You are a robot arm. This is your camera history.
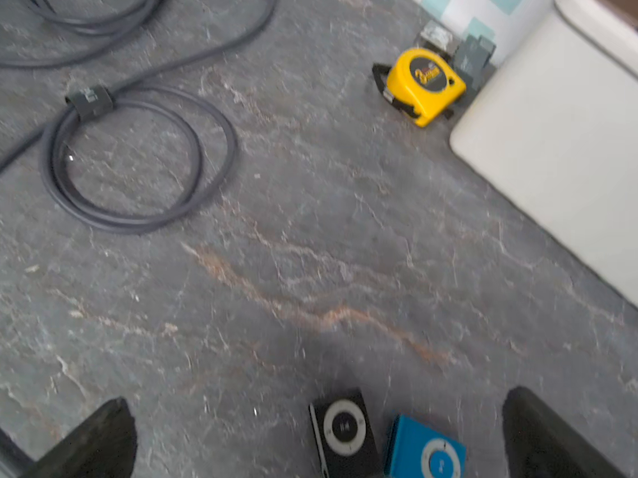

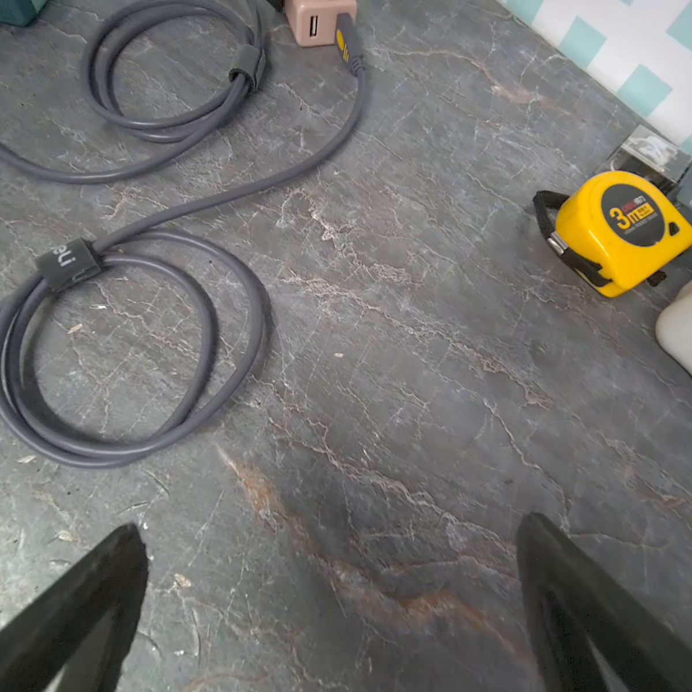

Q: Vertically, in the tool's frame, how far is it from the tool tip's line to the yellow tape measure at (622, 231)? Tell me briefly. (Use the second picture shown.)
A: Target offset 0.045 m up.
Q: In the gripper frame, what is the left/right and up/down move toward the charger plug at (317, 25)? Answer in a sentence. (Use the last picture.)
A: That's 0.007 m left and 0.145 m up.
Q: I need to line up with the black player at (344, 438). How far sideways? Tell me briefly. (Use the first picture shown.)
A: Close to 0.015 m right.
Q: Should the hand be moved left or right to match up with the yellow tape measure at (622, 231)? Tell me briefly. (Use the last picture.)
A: Right, that's it.
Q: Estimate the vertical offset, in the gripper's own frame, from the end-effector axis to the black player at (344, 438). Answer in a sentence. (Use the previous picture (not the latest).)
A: Moving 0.092 m down aligns it.
